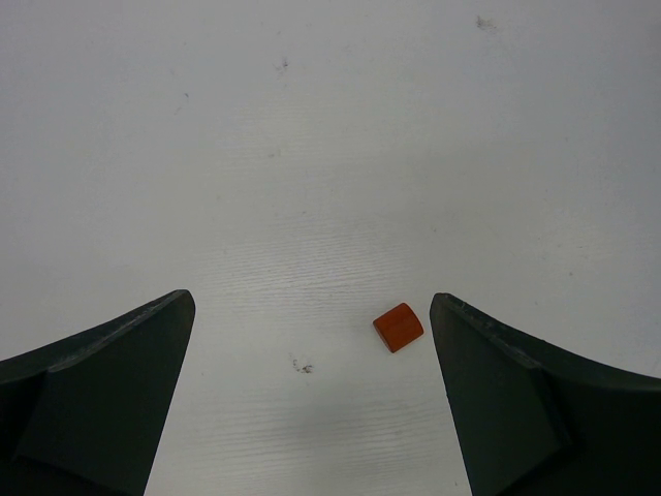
- camera range to the spot at pixel <122, 92>: 0.371 meters.
- depth to the reddish round-topped block near <399, 327>: 0.308 meters.
- the spot at pixel <411, 257> → the reddish round-topped block near <399, 327> length: 0.062 meters.
- the spot at pixel <97, 229> camera distance: 0.347 meters.
- point-to-point distance the spot at pixel <122, 92>–the spot at pixel <636, 189>: 0.466 meters.
- range to the spot at pixel <636, 189>: 0.342 meters.
